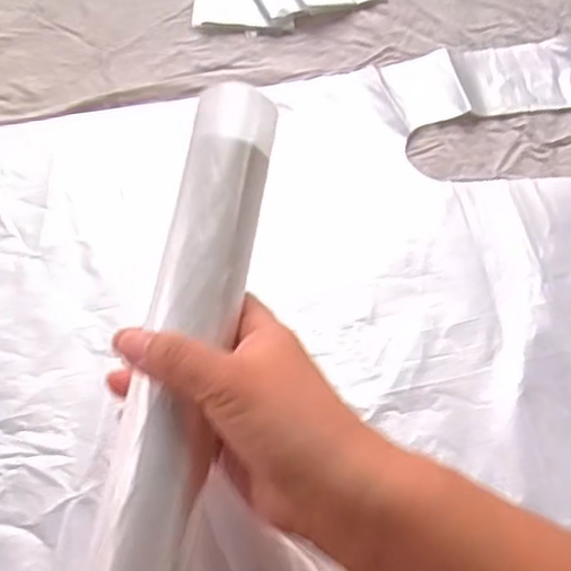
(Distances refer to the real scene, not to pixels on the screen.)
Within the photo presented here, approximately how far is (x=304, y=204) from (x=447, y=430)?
153mm

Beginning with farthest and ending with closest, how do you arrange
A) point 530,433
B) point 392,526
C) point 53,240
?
point 53,240
point 530,433
point 392,526

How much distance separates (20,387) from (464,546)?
22.9 cm

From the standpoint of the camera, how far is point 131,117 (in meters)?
0.46

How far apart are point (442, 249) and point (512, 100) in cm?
12.8

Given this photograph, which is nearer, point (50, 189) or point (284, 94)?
point (50, 189)

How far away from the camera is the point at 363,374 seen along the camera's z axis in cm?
39.2

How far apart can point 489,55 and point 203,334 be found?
29.8cm

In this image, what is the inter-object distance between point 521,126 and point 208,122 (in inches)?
8.74

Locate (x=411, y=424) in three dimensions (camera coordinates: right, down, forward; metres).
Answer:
(0.063, 0.070, 0.380)

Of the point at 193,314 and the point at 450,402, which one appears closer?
the point at 193,314

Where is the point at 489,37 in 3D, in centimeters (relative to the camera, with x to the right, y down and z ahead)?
(13.8, -16.8, 51.0)

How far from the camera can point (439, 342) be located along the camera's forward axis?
0.40 meters

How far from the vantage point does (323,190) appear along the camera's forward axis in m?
0.45

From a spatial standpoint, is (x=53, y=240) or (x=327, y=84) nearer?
(x=53, y=240)

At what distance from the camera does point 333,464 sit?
274mm

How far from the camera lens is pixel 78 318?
1.304 ft

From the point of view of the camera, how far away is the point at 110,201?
0.43 metres

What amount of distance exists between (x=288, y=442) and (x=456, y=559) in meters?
0.07

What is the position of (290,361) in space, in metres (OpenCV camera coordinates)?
(0.002, 0.030, 0.296)

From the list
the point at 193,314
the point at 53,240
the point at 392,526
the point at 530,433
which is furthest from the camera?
the point at 53,240

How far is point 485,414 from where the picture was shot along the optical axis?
384mm

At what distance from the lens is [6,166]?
1.451 ft
